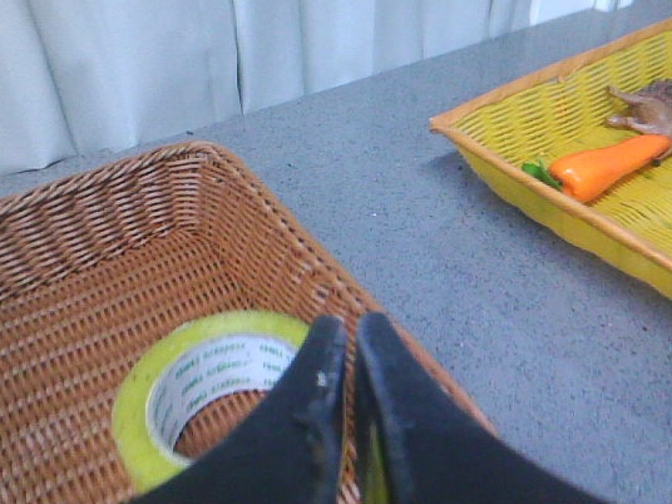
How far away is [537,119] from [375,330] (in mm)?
482

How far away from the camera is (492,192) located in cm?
52.2

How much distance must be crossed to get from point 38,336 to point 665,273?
38.6 cm

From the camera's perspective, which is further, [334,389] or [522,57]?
[522,57]

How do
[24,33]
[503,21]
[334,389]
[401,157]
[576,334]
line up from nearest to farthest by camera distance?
[334,389], [576,334], [24,33], [401,157], [503,21]

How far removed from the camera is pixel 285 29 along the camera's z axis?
59.0 cm

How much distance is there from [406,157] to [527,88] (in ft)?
0.395

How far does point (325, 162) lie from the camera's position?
1.841 feet

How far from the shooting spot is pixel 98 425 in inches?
13.72

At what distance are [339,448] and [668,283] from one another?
373 millimetres

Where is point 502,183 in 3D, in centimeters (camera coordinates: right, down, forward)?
(12.6, -5.2, 46.5)

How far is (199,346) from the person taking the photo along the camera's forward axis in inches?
12.77

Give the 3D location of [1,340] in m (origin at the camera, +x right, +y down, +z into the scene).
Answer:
(-0.206, 0.054, 0.393)

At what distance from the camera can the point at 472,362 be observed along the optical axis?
15.40 inches

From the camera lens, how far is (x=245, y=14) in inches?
21.75

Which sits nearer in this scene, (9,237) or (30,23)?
(9,237)

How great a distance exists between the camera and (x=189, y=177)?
456 mm

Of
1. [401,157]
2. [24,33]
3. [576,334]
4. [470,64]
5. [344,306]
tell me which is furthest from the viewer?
[470,64]

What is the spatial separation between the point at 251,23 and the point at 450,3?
0.888 ft

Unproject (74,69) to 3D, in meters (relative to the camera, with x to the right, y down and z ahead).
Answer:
(-0.226, -0.158, 0.533)

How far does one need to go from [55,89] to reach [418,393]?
1.759 ft

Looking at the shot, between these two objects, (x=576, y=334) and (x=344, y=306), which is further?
(x=576, y=334)

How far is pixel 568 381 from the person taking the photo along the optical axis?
1.244 ft
